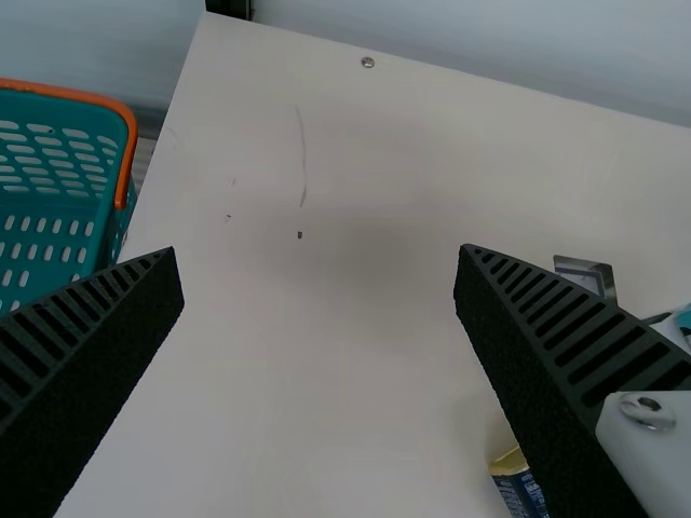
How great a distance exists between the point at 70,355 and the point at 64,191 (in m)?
0.530

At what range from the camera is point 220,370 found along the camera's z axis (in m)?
0.290

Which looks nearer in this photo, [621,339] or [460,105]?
[621,339]

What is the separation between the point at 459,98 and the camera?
0.431 metres

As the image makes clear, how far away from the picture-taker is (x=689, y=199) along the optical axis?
1.487ft

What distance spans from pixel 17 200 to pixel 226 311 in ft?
1.302

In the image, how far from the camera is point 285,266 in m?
0.328

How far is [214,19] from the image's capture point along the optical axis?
404 millimetres

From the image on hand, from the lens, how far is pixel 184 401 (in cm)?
27.9

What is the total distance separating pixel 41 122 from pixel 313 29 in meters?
0.295

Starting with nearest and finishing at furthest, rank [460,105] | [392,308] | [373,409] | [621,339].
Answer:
[621,339] < [373,409] < [392,308] < [460,105]

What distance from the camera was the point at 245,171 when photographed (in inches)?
13.79

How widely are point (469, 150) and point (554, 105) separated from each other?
0.135 m

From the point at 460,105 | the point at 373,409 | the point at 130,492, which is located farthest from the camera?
the point at 460,105

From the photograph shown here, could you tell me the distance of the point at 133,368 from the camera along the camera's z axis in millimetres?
104

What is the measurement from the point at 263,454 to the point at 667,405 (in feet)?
0.864

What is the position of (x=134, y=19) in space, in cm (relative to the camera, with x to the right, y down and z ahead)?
(-24.0, -26.4, 47.4)

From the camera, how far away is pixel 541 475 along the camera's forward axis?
0.263 feet

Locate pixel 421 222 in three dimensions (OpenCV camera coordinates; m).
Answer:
(0.066, -0.026, 0.368)

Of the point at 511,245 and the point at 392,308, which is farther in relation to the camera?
the point at 511,245

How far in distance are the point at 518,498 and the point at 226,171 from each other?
316mm

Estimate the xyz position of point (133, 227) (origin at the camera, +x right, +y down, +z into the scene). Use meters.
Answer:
(-0.159, -0.019, 0.313)
